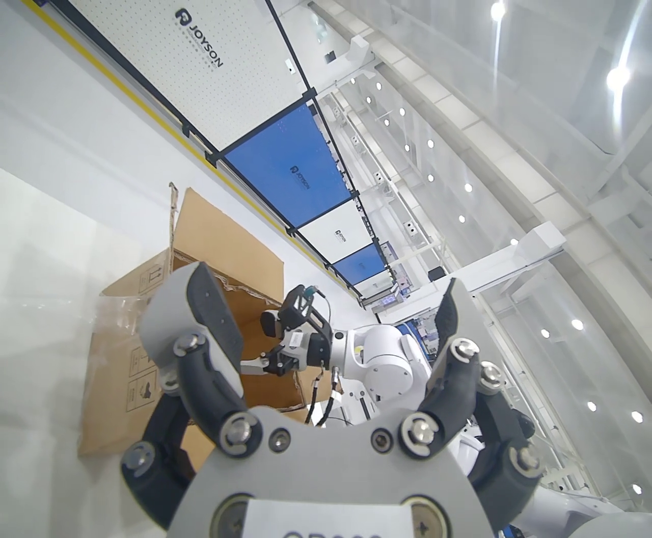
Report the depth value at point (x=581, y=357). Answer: About 20.7 feet
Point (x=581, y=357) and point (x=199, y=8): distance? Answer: About 33.3 feet
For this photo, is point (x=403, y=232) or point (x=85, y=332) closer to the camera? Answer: Point (x=85, y=332)
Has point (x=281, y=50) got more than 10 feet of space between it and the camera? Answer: No
